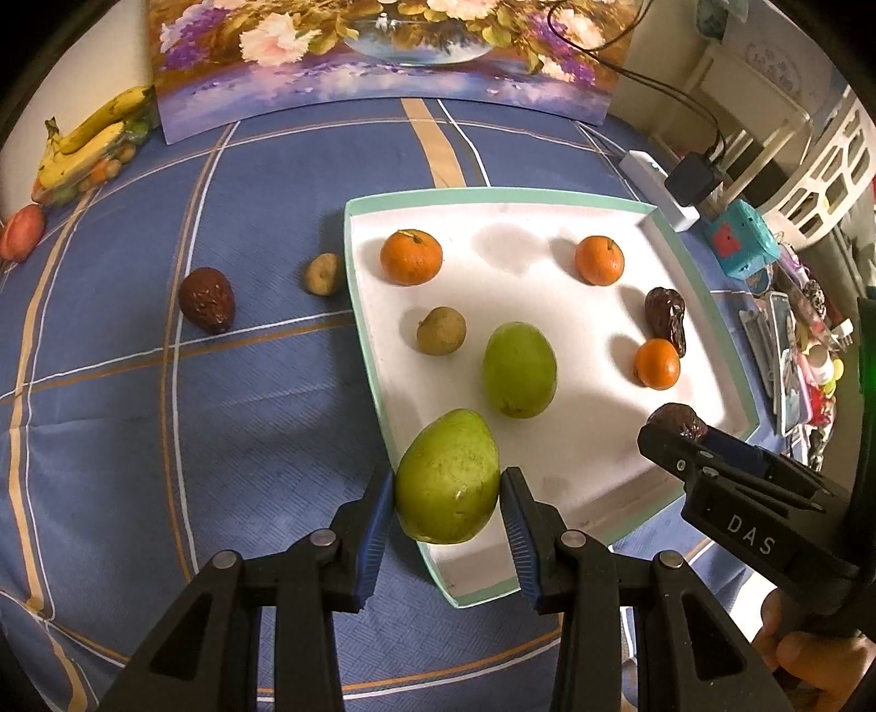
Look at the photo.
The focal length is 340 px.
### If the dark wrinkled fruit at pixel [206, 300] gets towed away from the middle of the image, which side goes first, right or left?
left

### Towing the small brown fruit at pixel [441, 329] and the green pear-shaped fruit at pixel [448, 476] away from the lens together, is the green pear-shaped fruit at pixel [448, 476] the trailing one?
yes

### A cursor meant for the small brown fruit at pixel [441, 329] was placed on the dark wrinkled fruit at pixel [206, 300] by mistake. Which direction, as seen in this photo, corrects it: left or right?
right

